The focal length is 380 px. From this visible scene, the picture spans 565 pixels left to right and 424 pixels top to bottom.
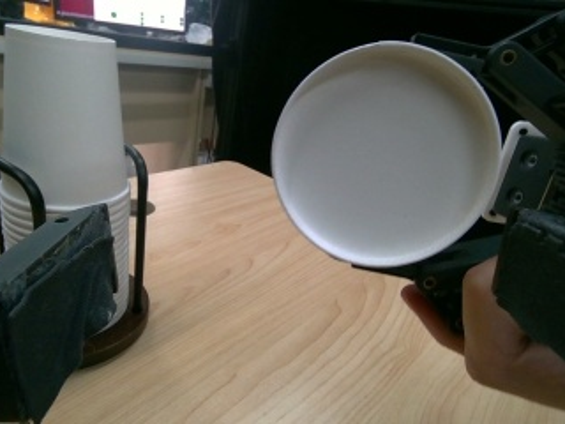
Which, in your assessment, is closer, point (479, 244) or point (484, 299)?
point (484, 299)

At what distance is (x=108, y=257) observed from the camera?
0.09 metres

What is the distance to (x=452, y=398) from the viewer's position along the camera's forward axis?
0.936 feet

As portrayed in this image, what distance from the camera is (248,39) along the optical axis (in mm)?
1379

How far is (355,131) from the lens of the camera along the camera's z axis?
3.66 inches

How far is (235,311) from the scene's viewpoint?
32.4cm

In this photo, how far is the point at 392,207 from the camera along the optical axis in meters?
0.09

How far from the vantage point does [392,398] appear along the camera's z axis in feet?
0.90

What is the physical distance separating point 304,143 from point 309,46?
1.27 meters

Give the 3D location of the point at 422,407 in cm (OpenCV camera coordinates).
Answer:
(9.8, 13.7, 27.2)

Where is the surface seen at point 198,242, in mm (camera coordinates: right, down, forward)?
(-92, 34, 414)

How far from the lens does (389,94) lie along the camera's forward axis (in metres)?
0.09

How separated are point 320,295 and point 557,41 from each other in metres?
0.28

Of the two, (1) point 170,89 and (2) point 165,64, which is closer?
(2) point 165,64

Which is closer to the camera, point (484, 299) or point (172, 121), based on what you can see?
point (484, 299)

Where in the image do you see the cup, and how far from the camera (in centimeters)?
(387,152), 9.3 centimeters

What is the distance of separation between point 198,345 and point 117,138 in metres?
0.16

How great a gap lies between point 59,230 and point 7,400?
3.1 cm
